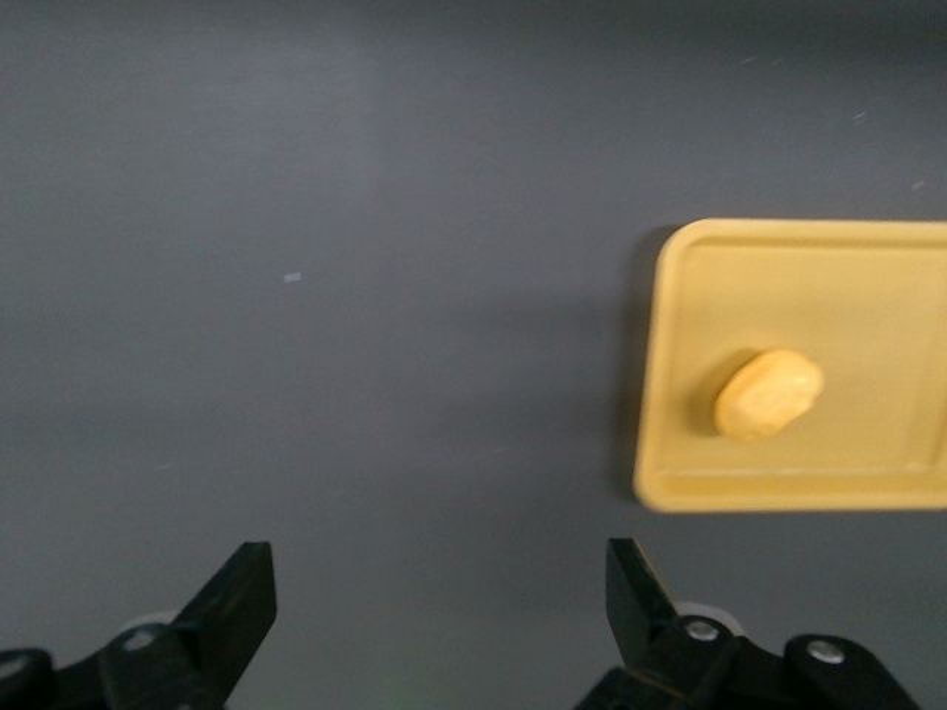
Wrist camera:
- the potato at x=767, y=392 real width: 0.059 metres
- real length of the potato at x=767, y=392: 0.099 metres
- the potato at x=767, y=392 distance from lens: 0.475 metres
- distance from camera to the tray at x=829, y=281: 0.498 metres
